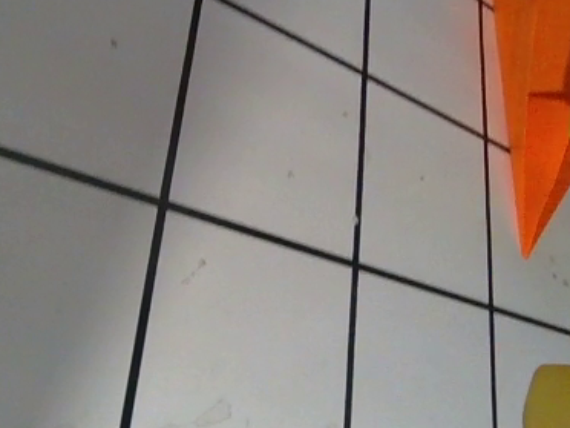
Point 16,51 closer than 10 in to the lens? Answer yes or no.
Yes
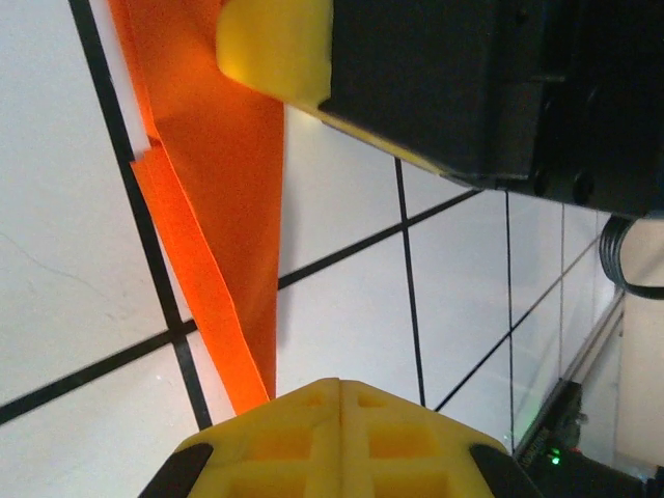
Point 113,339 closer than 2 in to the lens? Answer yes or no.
No
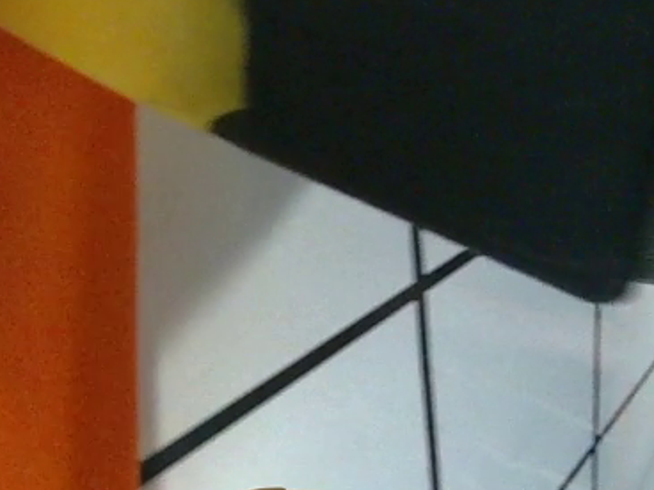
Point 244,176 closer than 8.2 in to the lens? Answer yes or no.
Yes
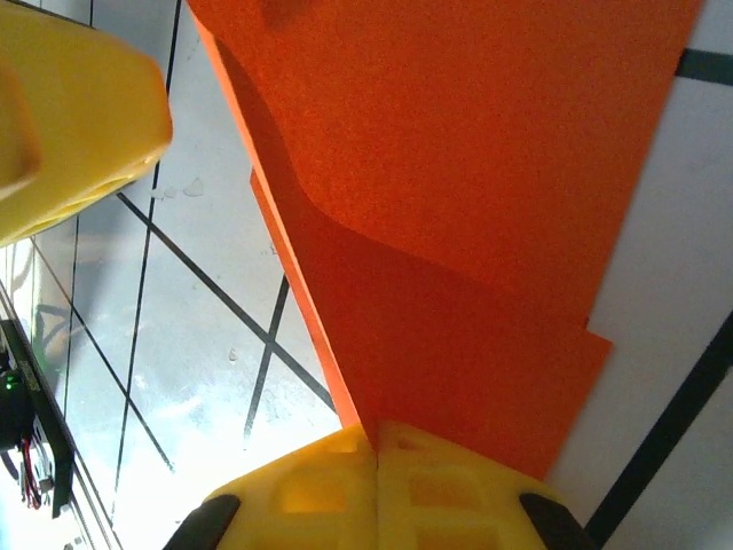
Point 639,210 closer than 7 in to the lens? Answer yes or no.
Yes
